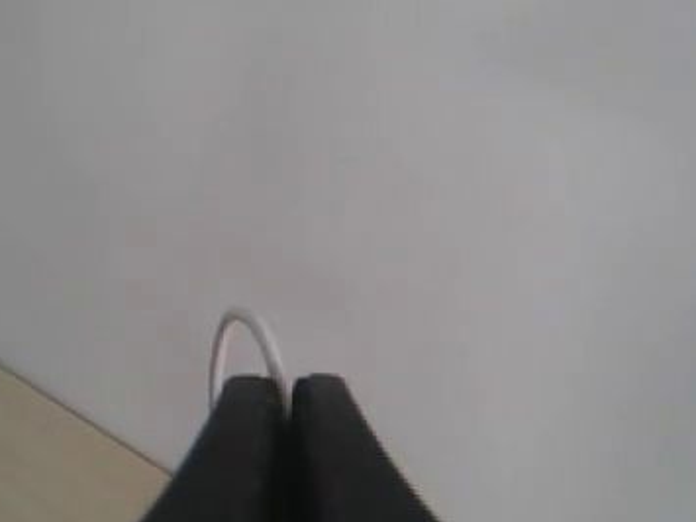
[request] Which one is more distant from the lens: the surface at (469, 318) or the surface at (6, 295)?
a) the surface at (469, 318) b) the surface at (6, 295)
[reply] b) the surface at (6, 295)
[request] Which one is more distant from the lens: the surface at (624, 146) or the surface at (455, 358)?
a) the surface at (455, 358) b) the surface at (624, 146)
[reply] a) the surface at (455, 358)
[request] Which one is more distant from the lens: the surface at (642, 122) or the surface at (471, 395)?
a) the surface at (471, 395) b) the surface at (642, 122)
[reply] a) the surface at (471, 395)
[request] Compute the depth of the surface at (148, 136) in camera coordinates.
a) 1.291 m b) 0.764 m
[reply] b) 0.764 m
